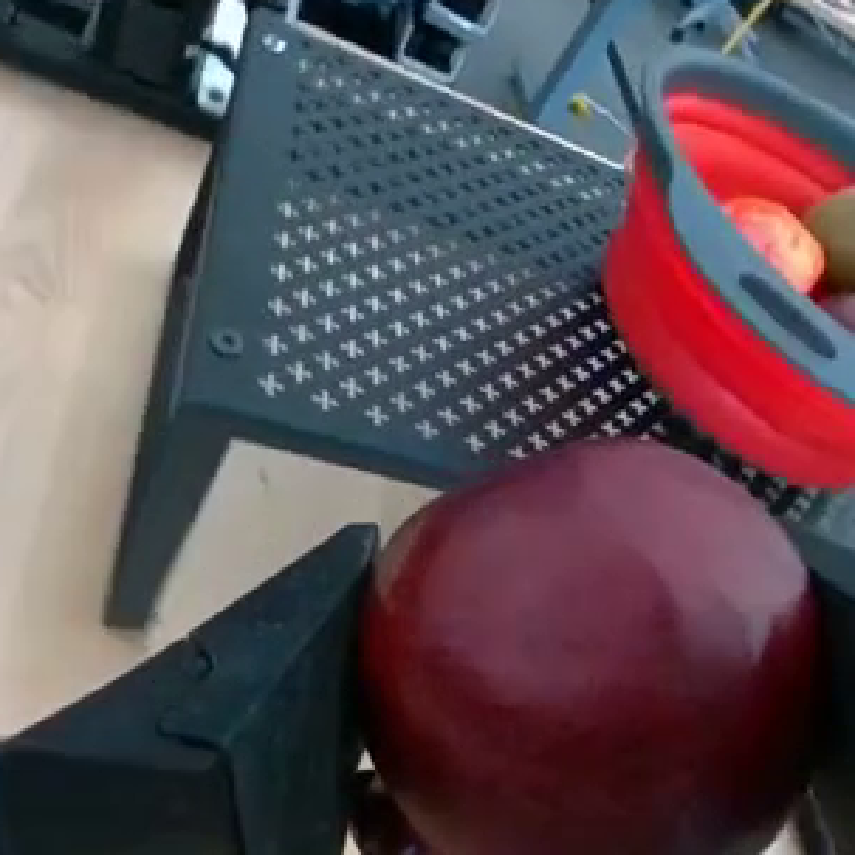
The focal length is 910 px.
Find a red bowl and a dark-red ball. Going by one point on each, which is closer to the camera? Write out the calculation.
Red bowl: at (814, 356), depth ~ 24.7 cm
Dark-red ball: at (591, 639), depth ~ 7.5 cm
Comparison: 7.5 < 24.7
Answer: dark-red ball
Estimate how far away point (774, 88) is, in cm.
38.8
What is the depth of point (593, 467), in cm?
8.6
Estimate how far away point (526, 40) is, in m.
3.044
